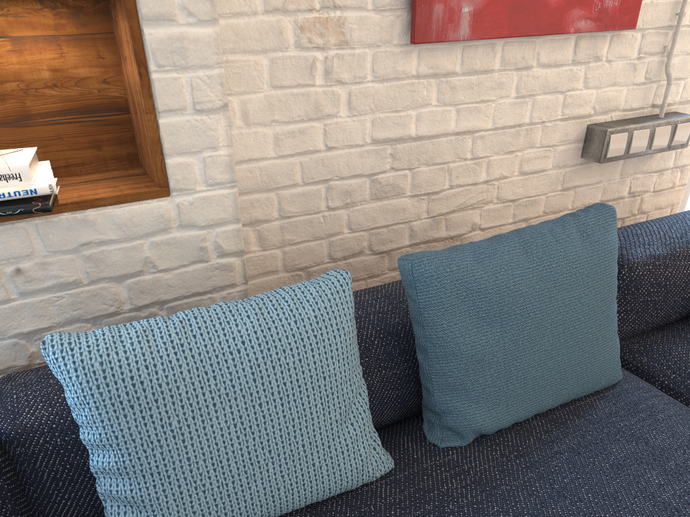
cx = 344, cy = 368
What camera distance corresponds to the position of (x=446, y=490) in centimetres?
112

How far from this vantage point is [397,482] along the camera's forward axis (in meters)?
1.14

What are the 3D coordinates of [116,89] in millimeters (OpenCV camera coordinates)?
(-456, -556, 1174)

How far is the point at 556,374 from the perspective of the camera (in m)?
1.26

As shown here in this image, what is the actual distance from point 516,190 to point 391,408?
0.91 m

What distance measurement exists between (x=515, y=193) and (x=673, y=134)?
1.89ft

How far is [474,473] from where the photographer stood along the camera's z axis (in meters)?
1.16

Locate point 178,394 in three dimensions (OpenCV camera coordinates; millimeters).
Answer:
(-259, 41, 914)

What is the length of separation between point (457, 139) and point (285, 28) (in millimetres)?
563

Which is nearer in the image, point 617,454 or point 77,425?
point 77,425

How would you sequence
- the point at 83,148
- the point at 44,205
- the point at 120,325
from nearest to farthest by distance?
the point at 120,325, the point at 44,205, the point at 83,148

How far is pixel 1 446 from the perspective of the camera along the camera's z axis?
100cm

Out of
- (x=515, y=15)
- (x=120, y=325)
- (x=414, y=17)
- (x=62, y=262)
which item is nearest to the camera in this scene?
(x=120, y=325)

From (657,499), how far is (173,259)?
1.06 metres

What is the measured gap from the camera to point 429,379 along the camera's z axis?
120 centimetres

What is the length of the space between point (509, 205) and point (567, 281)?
69 cm

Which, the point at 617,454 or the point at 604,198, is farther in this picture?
the point at 604,198

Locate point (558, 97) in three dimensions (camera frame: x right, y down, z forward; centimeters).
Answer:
(62, -78, 170)

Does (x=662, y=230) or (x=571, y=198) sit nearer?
(x=662, y=230)

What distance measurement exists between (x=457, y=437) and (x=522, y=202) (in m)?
0.95

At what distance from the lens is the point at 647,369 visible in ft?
5.05

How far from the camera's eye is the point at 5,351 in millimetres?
1156

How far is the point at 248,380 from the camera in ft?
3.13
